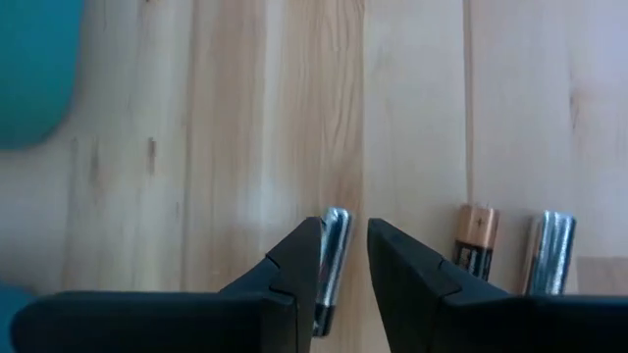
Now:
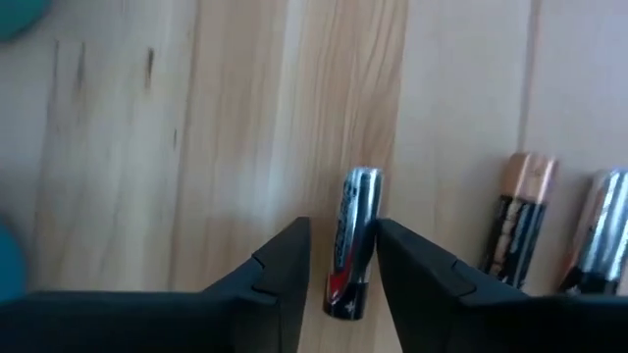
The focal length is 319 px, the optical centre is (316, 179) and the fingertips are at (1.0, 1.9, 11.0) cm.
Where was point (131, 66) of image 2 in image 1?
[136, 153]
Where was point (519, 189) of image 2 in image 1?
[469, 236]
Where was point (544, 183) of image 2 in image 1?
[488, 231]
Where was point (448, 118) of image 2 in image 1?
[405, 176]
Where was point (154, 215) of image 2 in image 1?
[165, 272]
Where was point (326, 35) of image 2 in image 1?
[297, 113]
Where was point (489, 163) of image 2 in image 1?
[442, 212]
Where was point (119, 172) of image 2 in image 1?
[132, 240]
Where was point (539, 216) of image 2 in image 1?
[486, 258]
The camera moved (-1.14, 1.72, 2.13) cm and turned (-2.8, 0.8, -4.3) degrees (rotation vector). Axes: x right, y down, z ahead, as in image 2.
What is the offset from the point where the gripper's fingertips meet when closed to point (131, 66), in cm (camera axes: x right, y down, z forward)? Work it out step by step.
Match in image 1: (136, 153)
Lens distortion: small
Corrected for the turn = (136, 153) rotated by (2.8, -0.8, 4.3) degrees = (132, 123)
Shift in y = 123 − 66 = 57 px
Pixels from centre = 123 − 179 = -56 px
Depth = (focal length × move down − pixels from centre × move ahead) ÷ shift = (319 × 1.72 − (-56) × 2.13) ÷ 57 = (548.68 − (-119.28)) ÷ 57 = 667.96 ÷ 57 = 11.7 cm
Right of the camera = (x − centre x) × depth ÷ focal length = (131 − 316) × 11.7 ÷ 319 = -6.8 cm
Down from the camera = (y − centre y) × depth ÷ focal length = (66 − 179) × 11.7 ÷ 319 = -4.1 cm
Offset = (right, down, depth) − fingertips = (-6.8, -4.1, 11.7) − (1.0, 1.9, 11.0) = (-7.8, -6.0, 0.7) cm
Is that point where the fingertips would close? no
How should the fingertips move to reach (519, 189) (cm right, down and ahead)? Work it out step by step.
Match in image 1: (469, 236)
Lens distortion: small
Corrected for the turn = (469, 236) rotated by (2.8, -0.8, 4.3) degrees = (458, 231)
Shift in x = 458 − 519 = -61 px
Pixels from centre = 458 − 316 = 142 px
Depth = (focal length × move right − pixels from centre × move ahead) ÷ shift = (319 × (-1.14) − 142 × 2.13) ÷ (-61) = (-363.66 − 302.46) ÷ (-61) = -666.12 ÷ (-61) = 10.9 cm
Right of the camera = (x − centre x) × depth ÷ focal length = (519 − 316) × 10.9 ÷ 319 = 6.9 cm
Down from the camera = (y − centre y) × depth ÷ focal length = (189 − 179) × 10.9 ÷ 319 = 0.3 cm
Offset = (right, down, depth) − fingertips = (6.9, 0.3, 10.9) − (1.0, 1.9, 11.0) = (5.9, -1.6, -0.1) cm
Is that point where the fingertips would close? no
